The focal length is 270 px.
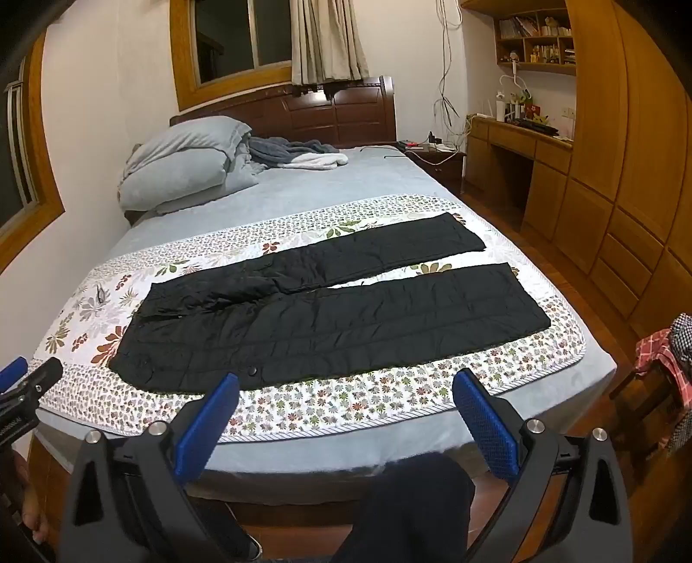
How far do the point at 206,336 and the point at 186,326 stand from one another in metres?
0.072

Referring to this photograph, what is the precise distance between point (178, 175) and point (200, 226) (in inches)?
15.23

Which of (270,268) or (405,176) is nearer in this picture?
(270,268)

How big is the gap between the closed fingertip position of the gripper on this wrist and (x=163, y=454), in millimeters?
94

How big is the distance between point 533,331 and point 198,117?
2.481 m

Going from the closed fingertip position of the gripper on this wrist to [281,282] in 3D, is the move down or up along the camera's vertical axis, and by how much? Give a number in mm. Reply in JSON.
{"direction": "up", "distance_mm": 63}

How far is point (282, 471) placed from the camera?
30.9 centimetres

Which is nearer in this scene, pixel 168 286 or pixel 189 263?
pixel 168 286

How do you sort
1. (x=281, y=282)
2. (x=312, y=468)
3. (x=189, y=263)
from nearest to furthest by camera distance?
(x=312, y=468)
(x=281, y=282)
(x=189, y=263)

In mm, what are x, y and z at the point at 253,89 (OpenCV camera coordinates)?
(-736, -1637, 1545)

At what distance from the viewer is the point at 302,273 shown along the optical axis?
2.019 ft

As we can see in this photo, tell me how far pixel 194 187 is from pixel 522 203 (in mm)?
2625

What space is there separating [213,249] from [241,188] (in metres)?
0.605

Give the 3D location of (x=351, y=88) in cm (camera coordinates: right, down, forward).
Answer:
(5.1, -160.9, 160.3)

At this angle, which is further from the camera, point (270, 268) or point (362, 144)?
point (362, 144)

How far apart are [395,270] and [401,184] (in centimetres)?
67.4

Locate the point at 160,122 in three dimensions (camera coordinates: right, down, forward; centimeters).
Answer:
(-161.2, -149.3, 150.2)

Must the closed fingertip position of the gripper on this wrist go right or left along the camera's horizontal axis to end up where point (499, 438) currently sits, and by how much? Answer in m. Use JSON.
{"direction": "right", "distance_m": 0.051}

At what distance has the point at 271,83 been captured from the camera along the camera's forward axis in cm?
153.5

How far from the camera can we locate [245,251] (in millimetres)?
795

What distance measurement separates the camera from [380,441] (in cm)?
33.0

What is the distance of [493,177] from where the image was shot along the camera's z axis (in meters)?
1.869

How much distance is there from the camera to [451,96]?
173.8 cm

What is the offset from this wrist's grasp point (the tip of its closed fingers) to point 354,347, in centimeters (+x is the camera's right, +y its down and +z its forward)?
(1.4, 5.3, 30.7)

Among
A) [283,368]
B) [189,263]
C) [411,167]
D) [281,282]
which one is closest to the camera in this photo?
[283,368]

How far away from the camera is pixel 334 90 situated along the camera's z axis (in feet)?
5.258

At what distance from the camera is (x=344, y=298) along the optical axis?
52.8 cm
